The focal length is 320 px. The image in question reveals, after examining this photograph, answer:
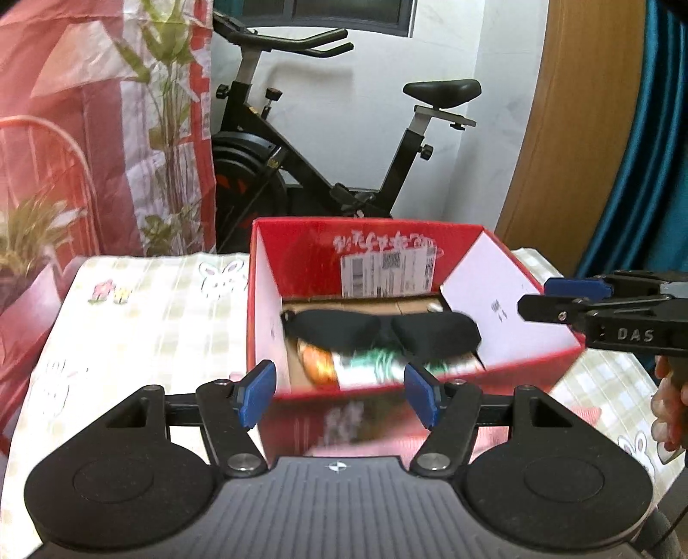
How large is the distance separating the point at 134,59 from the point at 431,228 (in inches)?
25.71

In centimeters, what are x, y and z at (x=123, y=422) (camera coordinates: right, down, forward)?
(-6.2, 3.7, 7.1)

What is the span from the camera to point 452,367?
0.347m

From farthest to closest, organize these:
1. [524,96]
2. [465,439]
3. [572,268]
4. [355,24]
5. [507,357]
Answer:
[355,24] → [572,268] → [524,96] → [507,357] → [465,439]

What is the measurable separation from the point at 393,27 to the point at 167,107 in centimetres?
97.6

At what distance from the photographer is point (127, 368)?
0.312 meters

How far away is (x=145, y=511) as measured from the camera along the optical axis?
3.9 cm

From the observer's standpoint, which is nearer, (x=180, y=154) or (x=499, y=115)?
(x=180, y=154)

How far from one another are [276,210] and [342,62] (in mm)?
641

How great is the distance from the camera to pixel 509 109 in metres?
0.793

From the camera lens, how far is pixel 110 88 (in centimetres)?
38.6

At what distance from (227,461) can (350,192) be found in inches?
35.47

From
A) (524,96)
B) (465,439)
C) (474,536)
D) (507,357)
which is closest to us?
(474,536)

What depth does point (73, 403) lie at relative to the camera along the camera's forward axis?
0.841ft

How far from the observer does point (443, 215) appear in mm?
1355

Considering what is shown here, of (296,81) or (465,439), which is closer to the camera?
(465,439)

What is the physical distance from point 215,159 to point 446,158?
914mm

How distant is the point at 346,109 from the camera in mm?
1119

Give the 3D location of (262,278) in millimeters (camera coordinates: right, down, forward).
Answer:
(-75, -13, 307)

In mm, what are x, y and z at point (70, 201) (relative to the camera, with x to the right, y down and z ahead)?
(-452, -153, 383)

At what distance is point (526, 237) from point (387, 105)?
75.2cm

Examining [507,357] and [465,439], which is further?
[507,357]

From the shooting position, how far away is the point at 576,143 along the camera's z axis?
1.868 ft
